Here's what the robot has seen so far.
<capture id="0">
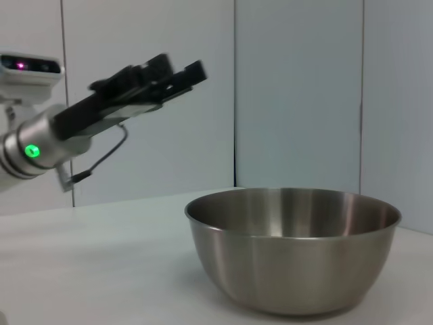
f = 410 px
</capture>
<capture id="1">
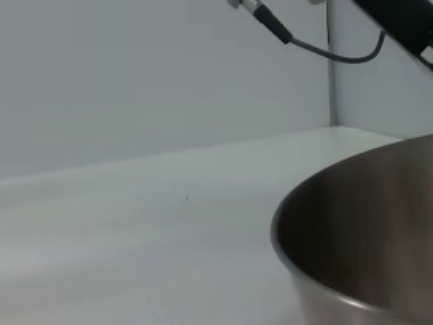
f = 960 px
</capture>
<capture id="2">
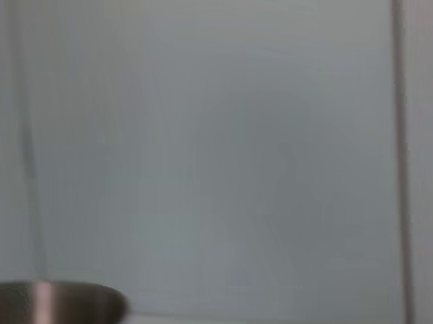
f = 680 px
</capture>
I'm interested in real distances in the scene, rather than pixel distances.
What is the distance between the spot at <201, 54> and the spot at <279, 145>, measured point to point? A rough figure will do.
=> 11cm
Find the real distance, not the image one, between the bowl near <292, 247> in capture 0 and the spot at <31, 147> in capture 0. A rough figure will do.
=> 30cm
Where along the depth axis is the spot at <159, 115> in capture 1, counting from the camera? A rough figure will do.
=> 101cm
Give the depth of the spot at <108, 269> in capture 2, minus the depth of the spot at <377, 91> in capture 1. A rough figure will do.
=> -32cm
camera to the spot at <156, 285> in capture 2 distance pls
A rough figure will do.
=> 68cm
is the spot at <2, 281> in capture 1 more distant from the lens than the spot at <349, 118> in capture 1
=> no
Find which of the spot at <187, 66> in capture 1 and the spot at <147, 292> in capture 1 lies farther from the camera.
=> the spot at <187, 66> in capture 1
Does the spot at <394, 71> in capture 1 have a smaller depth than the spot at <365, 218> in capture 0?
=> no
